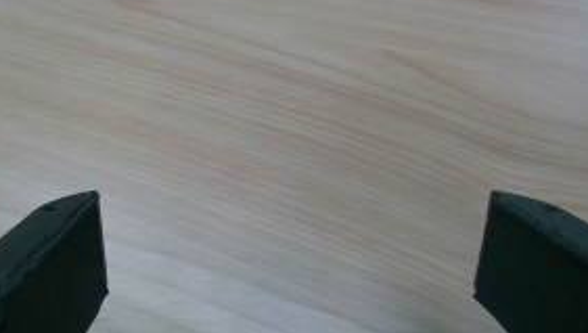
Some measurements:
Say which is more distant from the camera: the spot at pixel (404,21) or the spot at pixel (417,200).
spot at pixel (404,21)
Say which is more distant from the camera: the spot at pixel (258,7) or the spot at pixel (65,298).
spot at pixel (258,7)
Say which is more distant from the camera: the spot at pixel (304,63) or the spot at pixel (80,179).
spot at pixel (304,63)
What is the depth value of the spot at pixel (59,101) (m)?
0.163
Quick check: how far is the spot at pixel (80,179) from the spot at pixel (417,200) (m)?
0.108
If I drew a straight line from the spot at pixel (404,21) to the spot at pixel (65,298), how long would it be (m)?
0.158
